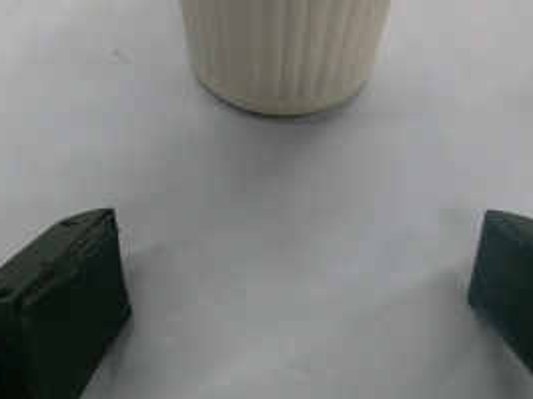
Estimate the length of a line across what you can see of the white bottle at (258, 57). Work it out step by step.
Physical size ≈ 5.0 cm
Edge pixels: (191, 57), (373, 57)
Apparent size = 373 − 191 = 182 px
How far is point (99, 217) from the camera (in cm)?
8.5
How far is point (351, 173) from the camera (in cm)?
11.7
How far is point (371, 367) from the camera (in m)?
0.10
